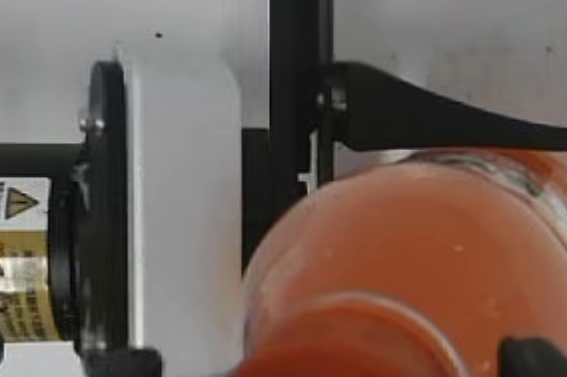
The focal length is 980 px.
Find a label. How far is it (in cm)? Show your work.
Position in the image: (18, 216)
Edges: (16, 179), (26, 340)
Size in pixels = √((26 − 16)² + (340 − 179)²) = 161 px
Actual size ≈ 4.3 cm
Distance from the camera = focal length × actual size ÷ size in pixels = 980 × 4.3 ÷ 161 = 26.2 cm
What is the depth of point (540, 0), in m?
0.33
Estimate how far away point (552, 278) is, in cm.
15.5
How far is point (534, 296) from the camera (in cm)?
14.6
